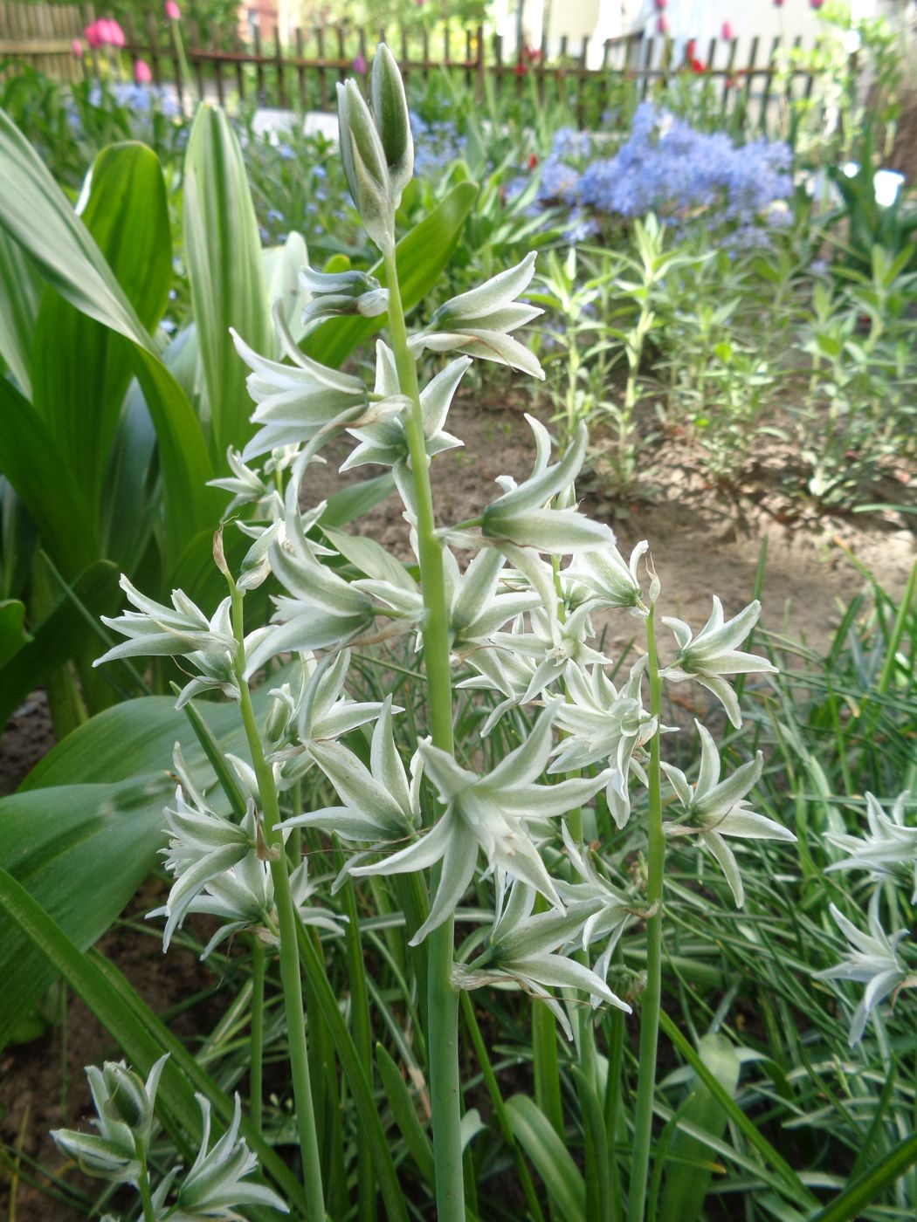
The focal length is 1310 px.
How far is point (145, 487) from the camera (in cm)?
58.2
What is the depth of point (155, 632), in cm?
25.8
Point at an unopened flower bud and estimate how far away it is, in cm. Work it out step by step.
Location: (364, 165)
Endpoints: (346, 81), (385, 250)
Size in pixels = √((385 − 346)² + (250 − 81)²) = 173 px
Real size ≈ 2.7 cm
Depth = focal length × real size ÷ size in pixels = 1310 × 2.7 ÷ 173 = 20.4 cm
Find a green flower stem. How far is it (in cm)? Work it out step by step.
Location: (258, 1036)
Endpoints: (256, 934), (256, 1129)
Size in pixels = 1129 − 934 = 195 px
Real size ≈ 4.5 cm
Depth = focal length × real size ÷ size in pixels = 1310 × 4.5 ÷ 195 = 30.2 cm
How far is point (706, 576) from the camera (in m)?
0.778
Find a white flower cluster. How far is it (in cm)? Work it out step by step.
Location: (479, 627)
Endpoints: (348, 85), (531, 986)
Size in pixels = √((531 − 348)² + (986 − 85)²) = 919 px
Real size ≈ 15.9 cm
Depth = focal length × real size ÷ size in pixels = 1310 × 15.9 ÷ 919 = 22.7 cm
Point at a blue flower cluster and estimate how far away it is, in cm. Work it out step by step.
Location: (672, 177)
Endpoints: (543, 168), (790, 185)
Size in pixels = √((790 − 543)² + (185 − 168)²) = 248 px
Real size ≈ 20.9 cm
Depth = focal length × real size ÷ size in pixels = 1310 × 20.9 ÷ 248 = 110.4 cm
